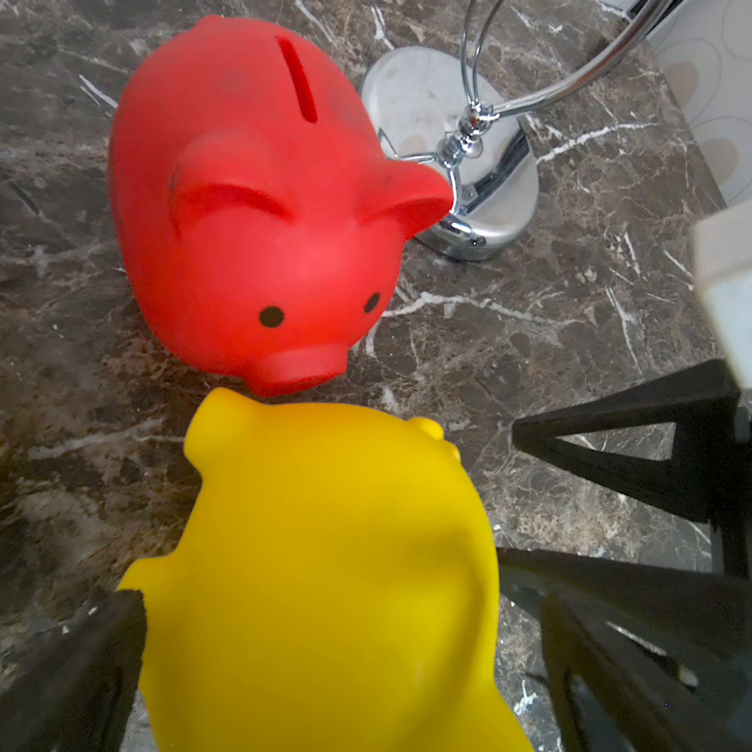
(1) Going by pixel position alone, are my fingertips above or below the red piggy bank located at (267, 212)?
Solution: below
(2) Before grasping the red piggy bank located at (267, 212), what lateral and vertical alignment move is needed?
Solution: 2 cm left, then 7 cm up
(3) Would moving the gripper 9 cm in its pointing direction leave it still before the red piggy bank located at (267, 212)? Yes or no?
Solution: no
